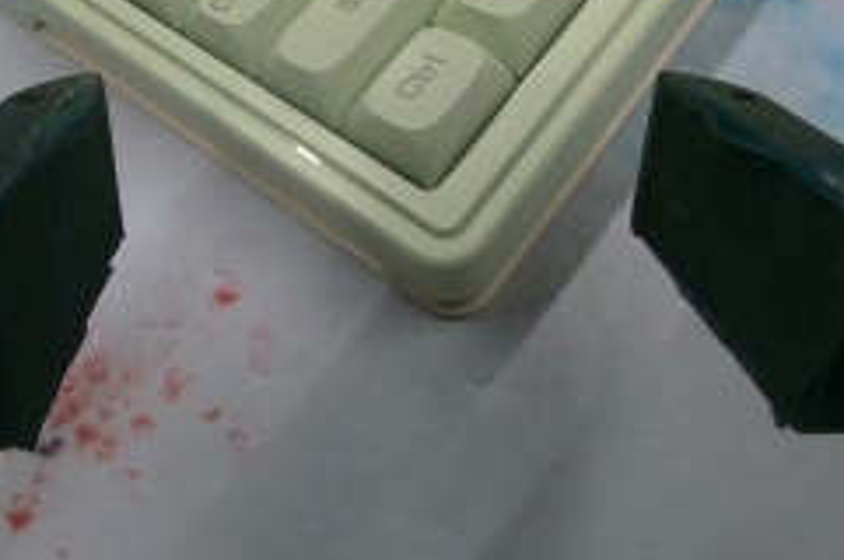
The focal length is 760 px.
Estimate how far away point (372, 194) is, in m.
0.117
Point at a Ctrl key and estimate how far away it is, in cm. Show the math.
Pixel: (436, 96)
Opposite edges: (385, 158), (475, 46)
Span in pixels = sqrt((475 - 385)^2 + (158 - 46)^2) = 144 px
Real span ≈ 2.2 cm
Distance from the camera = focal length * real span / span in pixels = 760 * 2.2 / 144 = 11.6 cm
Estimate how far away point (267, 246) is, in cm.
14.1
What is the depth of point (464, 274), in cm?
11.3
